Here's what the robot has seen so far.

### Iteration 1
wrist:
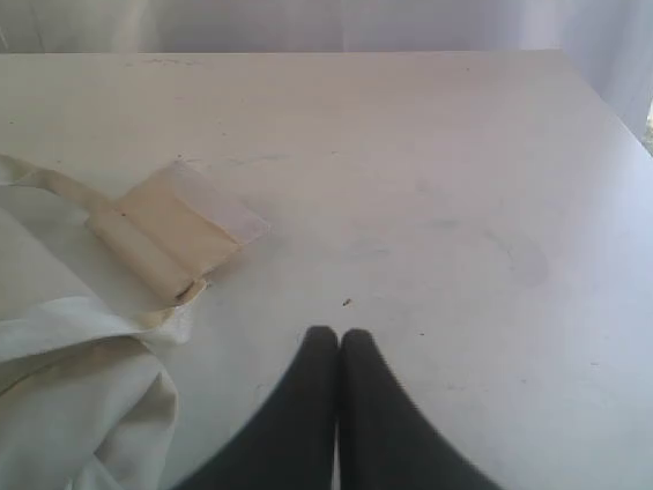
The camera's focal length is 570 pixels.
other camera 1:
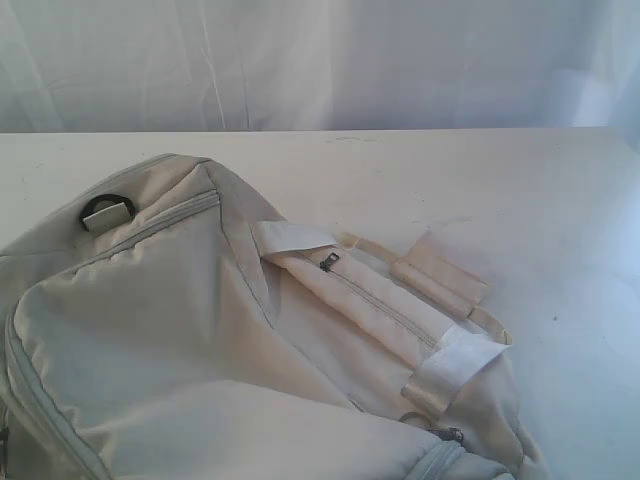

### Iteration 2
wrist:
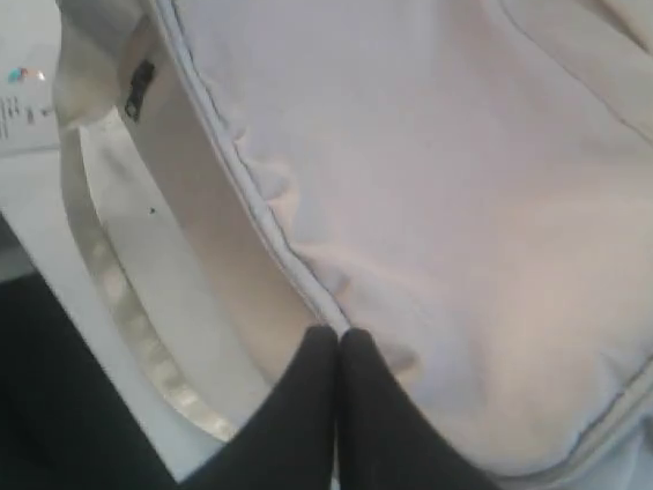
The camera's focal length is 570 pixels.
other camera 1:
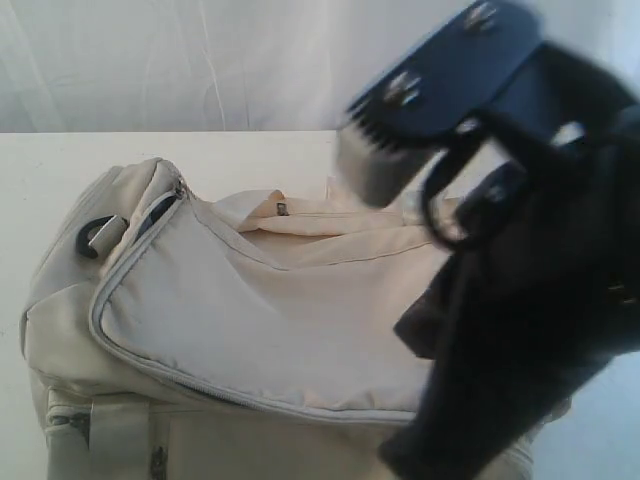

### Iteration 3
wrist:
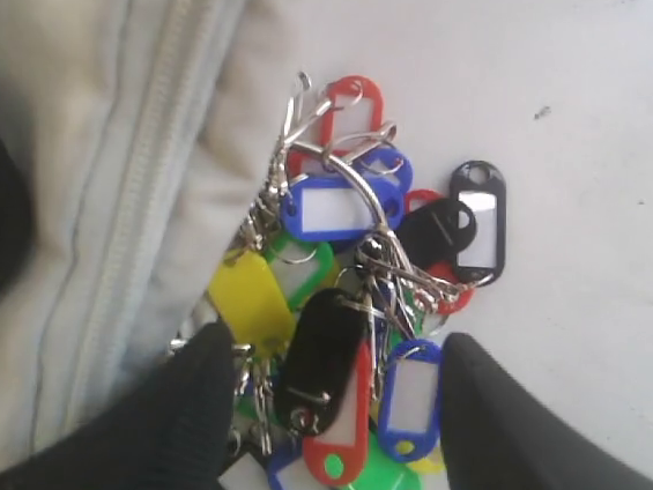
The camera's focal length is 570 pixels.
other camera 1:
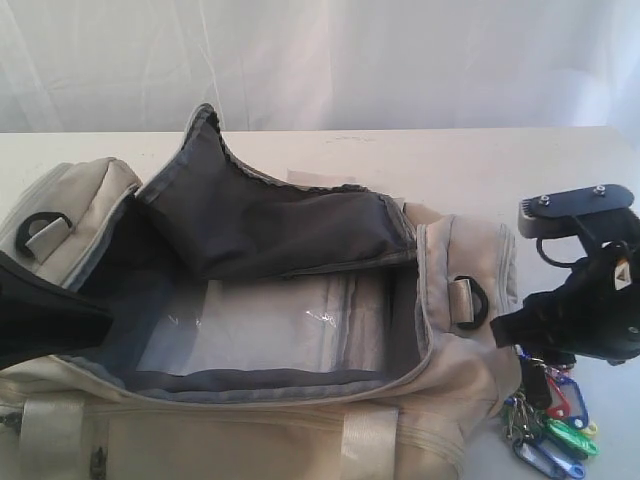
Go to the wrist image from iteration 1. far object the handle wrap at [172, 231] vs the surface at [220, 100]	The surface at [220, 100].
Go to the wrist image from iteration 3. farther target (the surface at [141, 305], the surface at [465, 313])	The surface at [465, 313].
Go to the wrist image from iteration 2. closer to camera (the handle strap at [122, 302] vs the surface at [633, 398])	The surface at [633, 398].
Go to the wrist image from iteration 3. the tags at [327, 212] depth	196 millimeters.
